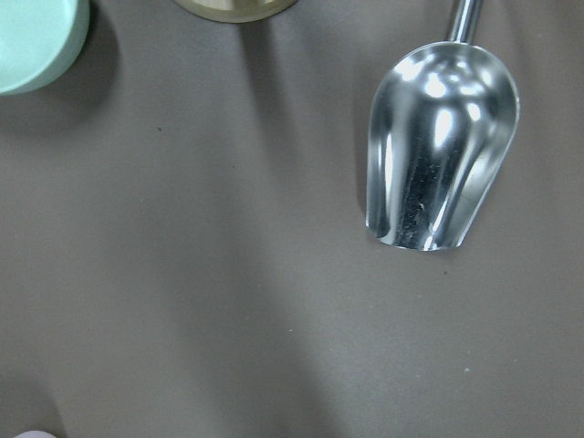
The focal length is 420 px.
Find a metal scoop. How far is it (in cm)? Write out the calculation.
Position in the image: (438, 155)
Edge pixels: (370, 114), (515, 134)
Size in pixels = √((515 − 370)² + (134 − 114)²) = 146 px
Actual size ≈ 10.7 cm
Distance = focal length × actual size / size in pixels = 420 × 10.7 / 146 = 30.8 cm
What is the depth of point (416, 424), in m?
0.345
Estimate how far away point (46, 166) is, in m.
0.342
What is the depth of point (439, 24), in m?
0.322
